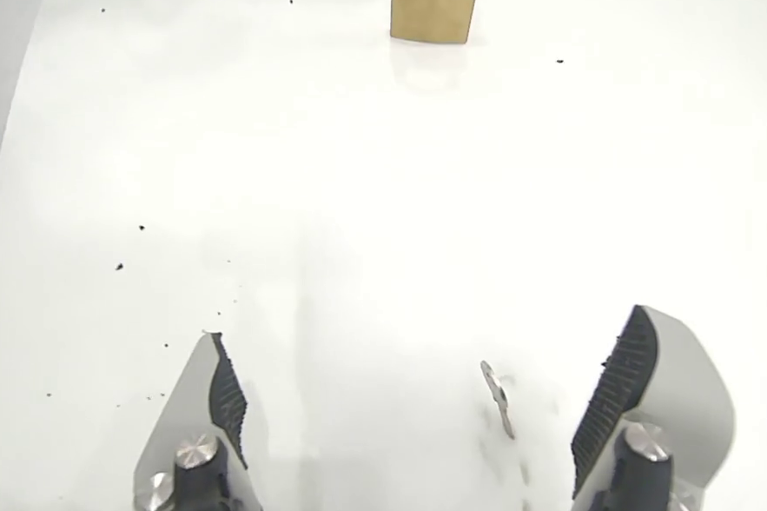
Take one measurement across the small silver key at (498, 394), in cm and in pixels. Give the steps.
True span ≈ 3.2 cm
Opposite edges: (485, 360), (514, 437)
Span in the image = √((514 - 485)² + (437 - 360)²) = 82 px
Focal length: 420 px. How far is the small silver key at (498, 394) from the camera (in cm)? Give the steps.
Distance = focal length × true span / span in the image = 420 × 3.2 / 82 = 16.4 cm
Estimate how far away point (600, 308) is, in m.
0.18
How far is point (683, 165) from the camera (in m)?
0.21
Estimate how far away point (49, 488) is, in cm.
15.0
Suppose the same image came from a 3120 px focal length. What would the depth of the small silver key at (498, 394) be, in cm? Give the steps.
Distance = focal length × true span / span in the image = 3120 × 3.2 / 82 = 121.8 cm
